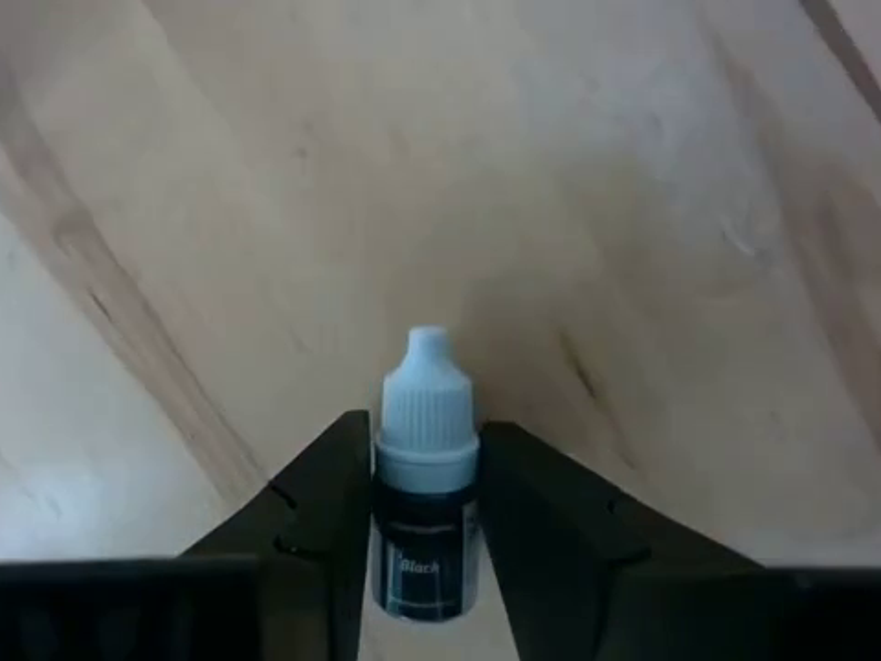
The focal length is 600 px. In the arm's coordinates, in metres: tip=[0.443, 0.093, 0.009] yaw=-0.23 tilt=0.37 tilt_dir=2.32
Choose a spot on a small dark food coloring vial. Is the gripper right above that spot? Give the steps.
Small dark food coloring vial: at (426, 461)
Where the gripper would land: (432, 441)
Offset right in the picture ≈ 0.002 m
Offset up in the picture ≈ 0.003 m
Picture right, in the arm's axes = (cos(yaw), sin(yaw)) = (cos(-0.23), sin(-0.23)) = (0.974, -0.228)
Picture up, in the arm's axes = (-sin(yaw), cos(yaw)) = (0.228, 0.974)
Move = offset right * picture right + offset up * picture up = 0.002 * (0.974, -0.228) + 0.003 * (0.228, 0.974) = (0.003, 0.002) m
Goal = tip + move = (0.443, 0.093) + (0.003, 0.002) = (0.446, 0.095) m
Length of the move = sqrt(0.003^2 + 0.002^2) = 0.004 m
Lined up (within 0.02 m)? 0.004 < 0.02, so yes
